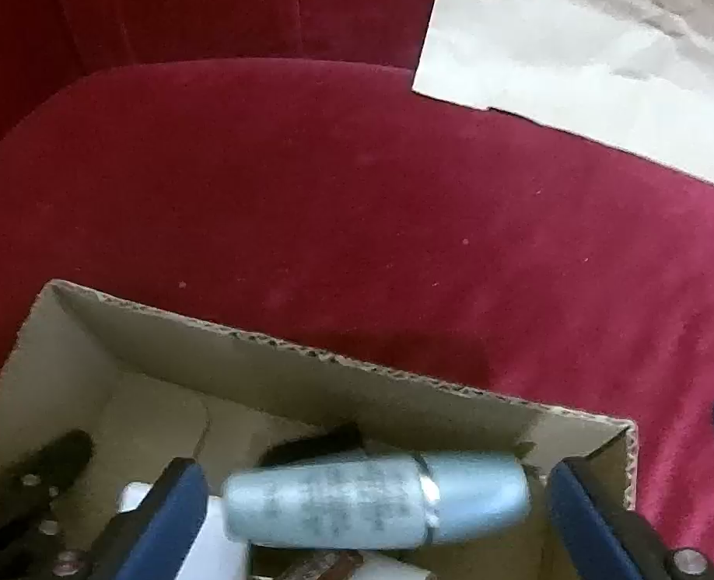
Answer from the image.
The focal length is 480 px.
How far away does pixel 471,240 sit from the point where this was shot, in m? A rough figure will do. Roughly 0.25 m.
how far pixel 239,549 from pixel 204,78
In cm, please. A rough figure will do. Best guess: 36 cm.
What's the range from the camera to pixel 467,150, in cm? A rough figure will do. Close to 29 cm.
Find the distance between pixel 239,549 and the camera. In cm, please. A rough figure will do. Its depth is about 14 cm.
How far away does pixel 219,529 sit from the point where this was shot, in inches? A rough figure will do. 6 in.
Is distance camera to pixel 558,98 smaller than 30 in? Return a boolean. true
